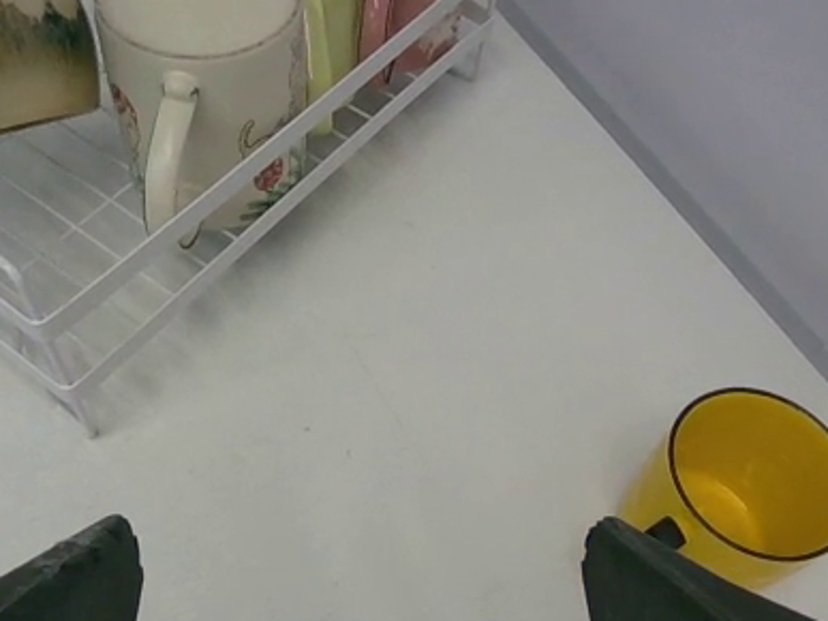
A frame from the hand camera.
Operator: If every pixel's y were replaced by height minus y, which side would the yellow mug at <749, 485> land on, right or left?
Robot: right
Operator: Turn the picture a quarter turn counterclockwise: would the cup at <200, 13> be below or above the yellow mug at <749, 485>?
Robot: below
